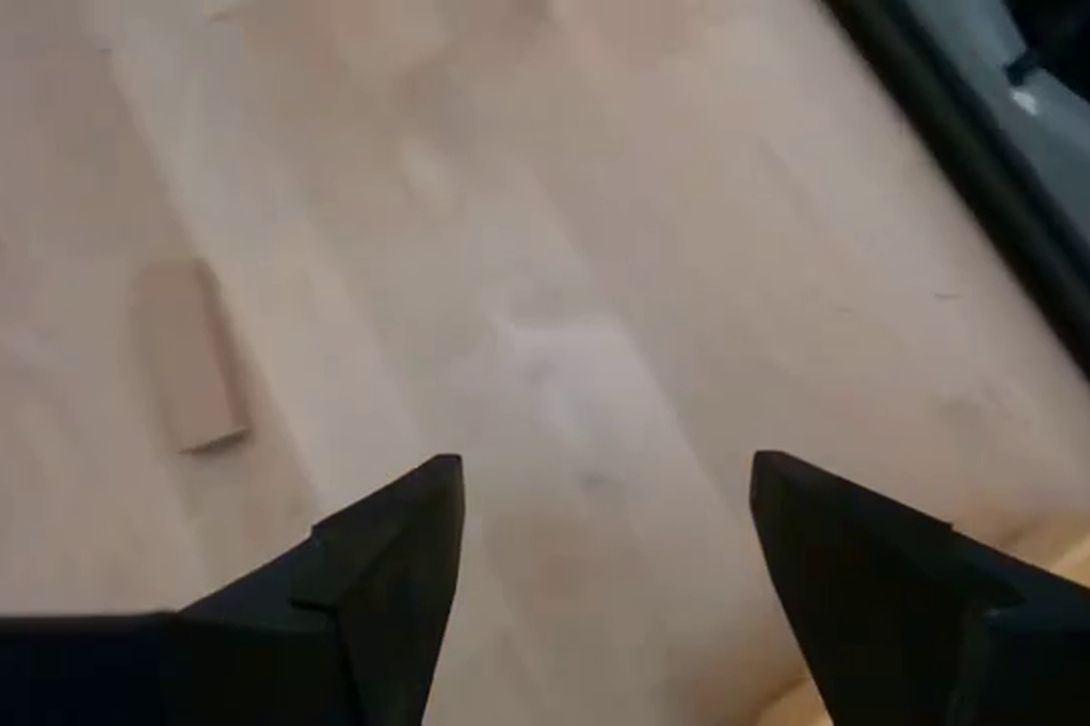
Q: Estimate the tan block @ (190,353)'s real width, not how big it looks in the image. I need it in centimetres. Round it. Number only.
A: 4
